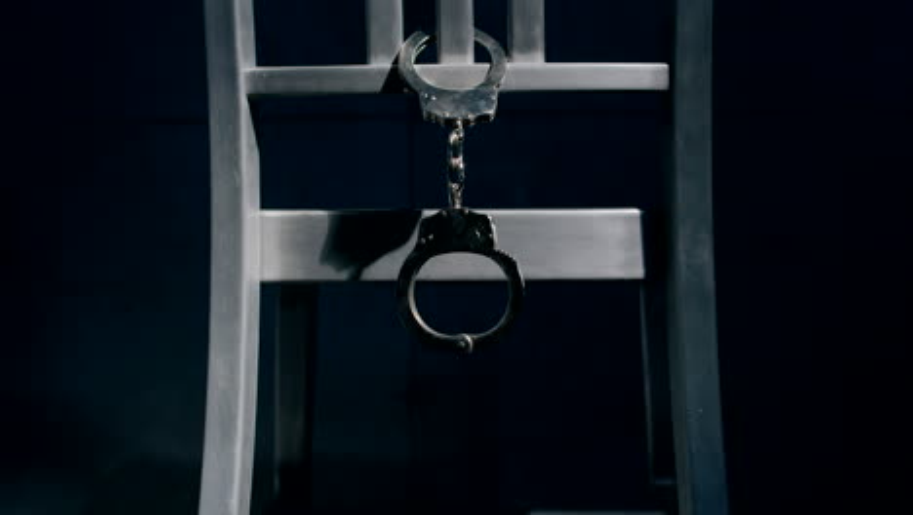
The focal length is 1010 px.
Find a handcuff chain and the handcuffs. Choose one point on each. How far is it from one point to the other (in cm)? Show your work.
Handcuff chain: at (455, 164), depth ≈ 72.3 cm
Handcuffs: at (455, 217), depth ≈ 71.4 cm
Offset across the image ≈ 3.8 cm
Depth offset = 72.3 - 71.4 = 0.9 cm
Distance = √(offset across the image² + depth offset²) = √(3.8² + 0.9²) = 3.9 cm
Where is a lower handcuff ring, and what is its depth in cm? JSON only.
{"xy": [449, 242], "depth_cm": 70.9}
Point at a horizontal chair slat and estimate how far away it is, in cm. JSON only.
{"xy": [459, 79], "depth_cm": 72.7}
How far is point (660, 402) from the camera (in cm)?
83.2
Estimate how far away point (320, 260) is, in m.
0.738
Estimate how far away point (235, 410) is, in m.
0.735
